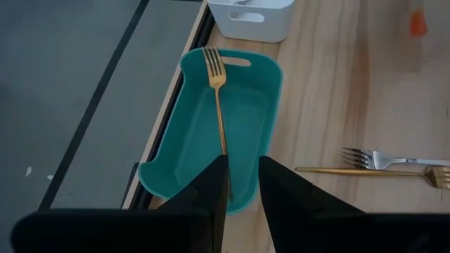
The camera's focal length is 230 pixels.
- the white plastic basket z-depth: 0.35 m
